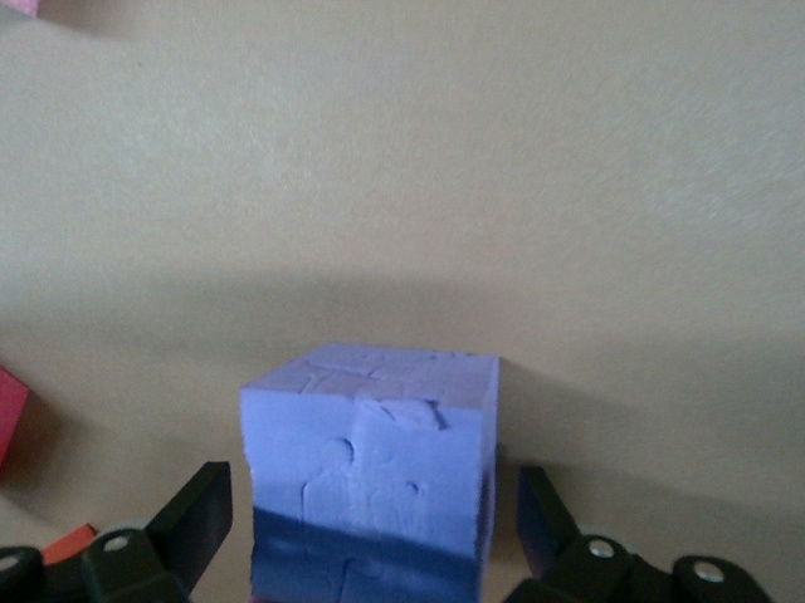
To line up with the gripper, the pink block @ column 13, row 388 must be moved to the right in this image.
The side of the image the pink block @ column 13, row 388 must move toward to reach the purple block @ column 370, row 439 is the right.
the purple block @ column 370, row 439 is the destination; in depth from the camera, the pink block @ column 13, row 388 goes closer
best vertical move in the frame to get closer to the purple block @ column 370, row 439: up
